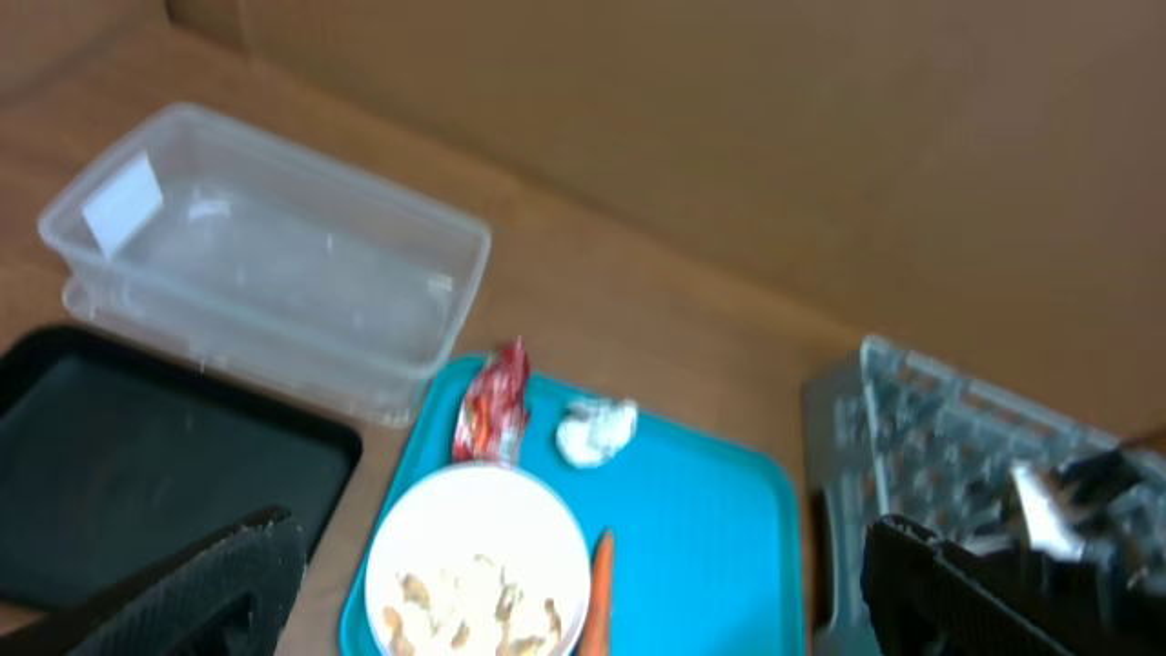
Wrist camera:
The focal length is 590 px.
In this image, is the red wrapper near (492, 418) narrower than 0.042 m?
No

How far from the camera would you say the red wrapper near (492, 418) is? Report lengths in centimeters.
Somewhere near 56.3 cm.

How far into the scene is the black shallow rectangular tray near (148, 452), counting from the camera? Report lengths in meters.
I'd estimate 0.463 m.

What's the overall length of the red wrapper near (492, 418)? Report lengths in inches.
I make the red wrapper near (492, 418) about 4.5 in.

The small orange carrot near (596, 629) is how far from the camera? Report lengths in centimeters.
Maybe 49.0 cm.

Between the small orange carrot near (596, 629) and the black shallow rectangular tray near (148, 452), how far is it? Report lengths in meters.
It comes to 0.387 m.

